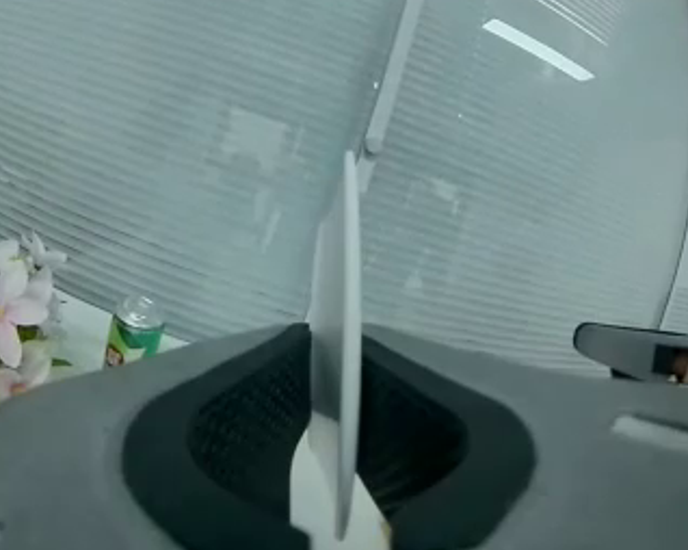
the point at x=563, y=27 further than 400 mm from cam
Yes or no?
Yes.
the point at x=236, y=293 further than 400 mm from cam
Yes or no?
Yes.
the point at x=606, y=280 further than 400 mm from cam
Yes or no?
Yes.
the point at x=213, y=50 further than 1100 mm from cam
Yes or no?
No.
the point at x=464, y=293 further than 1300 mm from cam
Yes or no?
No.
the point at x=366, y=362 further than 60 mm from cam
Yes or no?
Yes.
